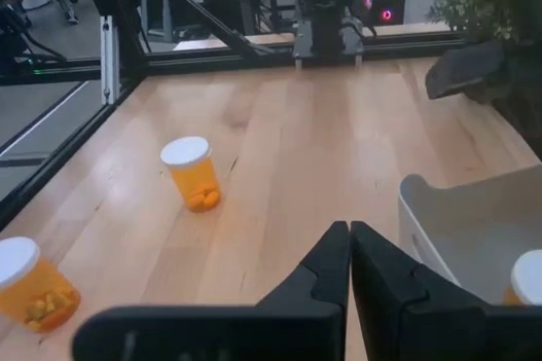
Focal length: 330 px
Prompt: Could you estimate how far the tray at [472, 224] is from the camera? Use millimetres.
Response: 301mm.

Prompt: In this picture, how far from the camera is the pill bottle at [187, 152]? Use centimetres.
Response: 31.4cm.

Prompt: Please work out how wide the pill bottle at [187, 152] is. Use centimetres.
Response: 4.0cm.

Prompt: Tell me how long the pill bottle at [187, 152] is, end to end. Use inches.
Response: 3.0in.

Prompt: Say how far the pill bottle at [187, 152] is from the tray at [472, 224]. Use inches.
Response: 10.7in.

